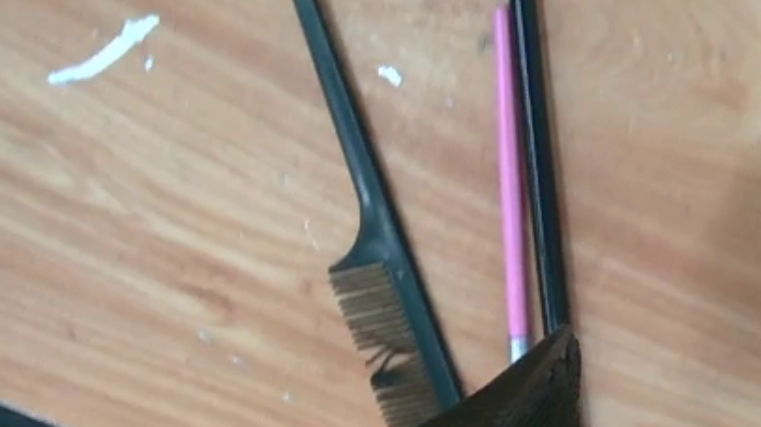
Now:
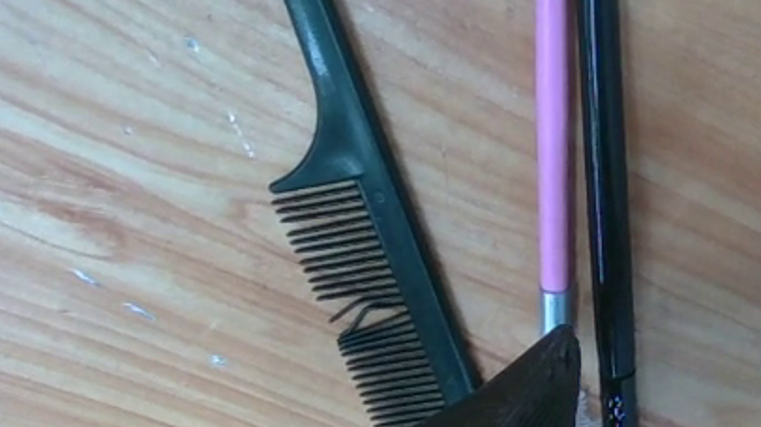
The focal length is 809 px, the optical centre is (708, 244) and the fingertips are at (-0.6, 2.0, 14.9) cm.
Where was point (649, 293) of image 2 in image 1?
[585, 338]
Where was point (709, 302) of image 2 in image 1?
[629, 345]
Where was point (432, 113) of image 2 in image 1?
[434, 216]
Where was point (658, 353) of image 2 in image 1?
[596, 383]
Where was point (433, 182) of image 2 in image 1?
[435, 263]
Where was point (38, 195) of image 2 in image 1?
[179, 281]
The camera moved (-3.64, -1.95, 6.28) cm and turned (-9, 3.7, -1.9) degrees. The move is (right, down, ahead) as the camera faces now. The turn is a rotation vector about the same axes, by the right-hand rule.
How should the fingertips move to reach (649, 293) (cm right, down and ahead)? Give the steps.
In image 1: (585, 338)
Lens distortion: small
With the camera's turn undone = (585, 338) rotated by (9, -3.7, 1.9) degrees = (531, 206)
Disparity in x = 531 - 649 = -118 px
Pixels from centre = 531 - 708 = -177 px
Depth = (focal length · move right - pixels from centre · move ahead) / disparity = (809 · (-3.64) - (-177) · 6.28) / (-118) = (-2944.76 - (-1111.56)) / (-118) = -1833.2 / (-118) = 15.5 cm
Right of the camera = (x - centre x) · depth / focal length = (649 - 708) · 15.5 / 809 = -1.1 cm
Down from the camera = (y - centre y) · depth / focal length = (293 - 244) · 15.5 / 809 = 0.9 cm
From the fingertips = (right, down, depth) - fingertips = (-1.1, 0.9, 15.5) - (-0.6, 2.0, 14.9) = (-0.5, -1.1, 0.6) cm
Between the fingers? maybe
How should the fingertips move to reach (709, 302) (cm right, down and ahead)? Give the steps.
In image 1: (629, 345)
Lens distortion: small
With the camera's turn undone = (629, 345) rotated by (9, -3.7, 1.9) degrees = (575, 214)
Disparity in x = 575 - 709 = -134 px
Pixels from centre = 575 - 708 = -133 px
Depth = (focal length · move right - pixels from centre · move ahead) / disparity = (809 · (-3.64) - (-133) · 6.28) / (-134) = (-2944.76 - (-835.24)) / (-134) = -2109.52 / (-134) = 15.7 cm
Right of the camera = (x - centre x) · depth / focal length = (709 - 708) · 15.7 / 809 = 0.0 cm
Down from the camera = (y - centre y) · depth / focal length = (302 - 244) · 15.7 / 809 = 1.1 cm
From the fingertips = (right, down, depth) - fingertips = (0.0, 1.1, 15.7) - (-0.6, 2.0, 14.9) = (0.6, -0.9, 0.8) cm
Between the fingers? maybe
